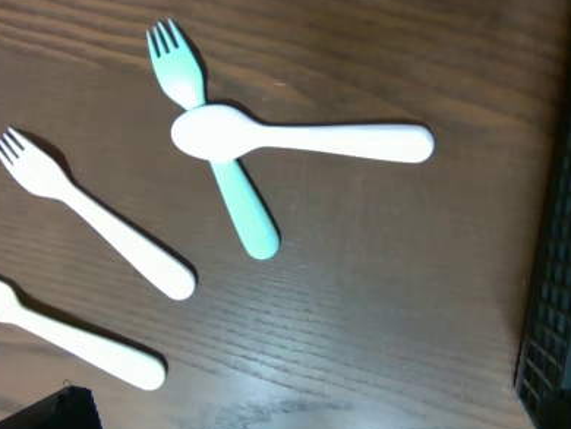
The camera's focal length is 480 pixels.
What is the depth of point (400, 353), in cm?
30.4
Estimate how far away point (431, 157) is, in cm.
29.1
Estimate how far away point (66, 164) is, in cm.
30.4
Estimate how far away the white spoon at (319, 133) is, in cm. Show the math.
Physical span ≈ 15.7 cm
Edge pixels: (172, 133), (429, 133)
Apparent span = 429 − 172 = 257 px
Distance = focal length × physical span / apparent span = 480 × 15.7 / 257 = 29.3 cm
